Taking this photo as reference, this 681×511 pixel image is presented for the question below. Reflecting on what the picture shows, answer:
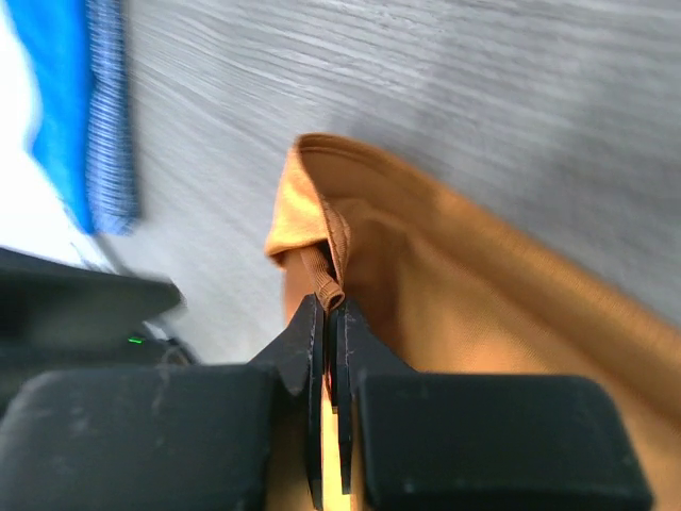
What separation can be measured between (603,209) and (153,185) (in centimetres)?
32.8

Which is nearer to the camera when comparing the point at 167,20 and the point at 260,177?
the point at 260,177

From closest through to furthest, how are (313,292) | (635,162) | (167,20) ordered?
1. (635,162)
2. (313,292)
3. (167,20)

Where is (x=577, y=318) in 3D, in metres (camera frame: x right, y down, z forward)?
(0.069, 0.019, 0.121)

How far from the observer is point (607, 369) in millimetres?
121

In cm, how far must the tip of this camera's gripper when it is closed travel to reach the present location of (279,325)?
12.3

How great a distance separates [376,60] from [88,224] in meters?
0.348

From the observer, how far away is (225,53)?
0.741 feet

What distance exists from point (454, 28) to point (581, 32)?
0.039 m

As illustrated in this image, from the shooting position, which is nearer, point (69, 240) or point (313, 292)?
point (313, 292)

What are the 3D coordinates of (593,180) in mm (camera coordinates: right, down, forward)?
(72, -21, 118)

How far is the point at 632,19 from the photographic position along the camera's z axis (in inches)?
4.05

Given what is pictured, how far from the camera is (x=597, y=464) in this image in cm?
3.0

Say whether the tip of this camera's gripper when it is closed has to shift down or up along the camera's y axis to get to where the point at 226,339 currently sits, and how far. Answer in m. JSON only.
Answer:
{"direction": "down", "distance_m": 0.048}

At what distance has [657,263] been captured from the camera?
0.370ft

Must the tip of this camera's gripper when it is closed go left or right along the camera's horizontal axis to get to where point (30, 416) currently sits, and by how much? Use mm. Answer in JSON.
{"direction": "left", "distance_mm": 22}

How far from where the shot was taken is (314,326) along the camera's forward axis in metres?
0.109

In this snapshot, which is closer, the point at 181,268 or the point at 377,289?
the point at 377,289

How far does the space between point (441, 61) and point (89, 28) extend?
0.926ft

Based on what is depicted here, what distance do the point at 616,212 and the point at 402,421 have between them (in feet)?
0.363

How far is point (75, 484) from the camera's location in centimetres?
2.9

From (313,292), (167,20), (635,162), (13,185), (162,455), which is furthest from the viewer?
(13,185)

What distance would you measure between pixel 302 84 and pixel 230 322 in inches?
7.48

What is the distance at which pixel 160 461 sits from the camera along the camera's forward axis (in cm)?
3.0

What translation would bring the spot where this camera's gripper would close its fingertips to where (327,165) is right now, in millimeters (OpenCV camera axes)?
(-3, -52, 8)

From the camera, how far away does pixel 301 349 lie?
93mm

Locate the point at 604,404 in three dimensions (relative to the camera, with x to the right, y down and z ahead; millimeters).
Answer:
(21, 12, 33)
